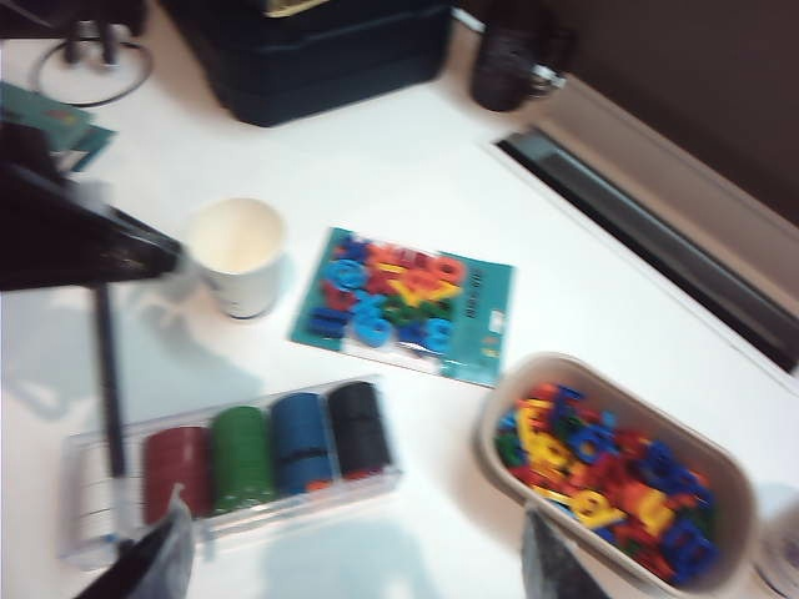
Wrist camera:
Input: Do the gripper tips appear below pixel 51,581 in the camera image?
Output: No
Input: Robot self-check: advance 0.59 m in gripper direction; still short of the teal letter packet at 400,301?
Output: No
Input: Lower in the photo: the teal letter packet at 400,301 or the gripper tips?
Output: The gripper tips
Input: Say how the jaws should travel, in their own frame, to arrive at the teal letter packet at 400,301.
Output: Left: 0.004 m; down: 0.174 m; forward: 0.349 m
